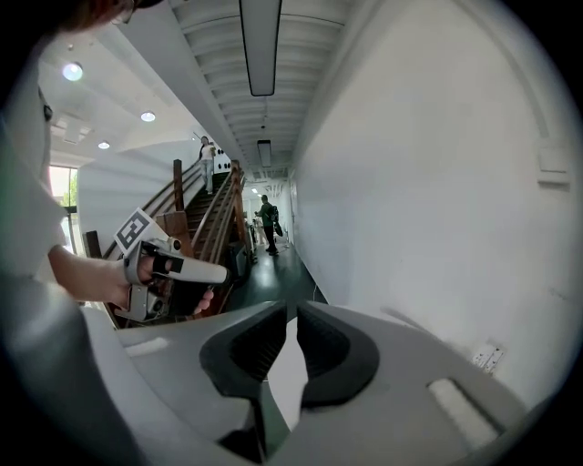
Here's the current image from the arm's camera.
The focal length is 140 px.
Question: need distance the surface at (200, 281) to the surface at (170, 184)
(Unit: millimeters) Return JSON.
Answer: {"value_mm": 3416}

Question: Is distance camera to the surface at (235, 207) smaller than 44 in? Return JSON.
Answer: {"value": false}

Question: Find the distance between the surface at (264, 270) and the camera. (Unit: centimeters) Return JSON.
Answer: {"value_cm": 286.7}

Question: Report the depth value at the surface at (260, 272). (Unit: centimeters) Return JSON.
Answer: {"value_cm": 280.3}

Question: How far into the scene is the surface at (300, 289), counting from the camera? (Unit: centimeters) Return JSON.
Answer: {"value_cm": 209.0}

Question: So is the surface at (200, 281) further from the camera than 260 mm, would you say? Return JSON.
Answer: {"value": false}

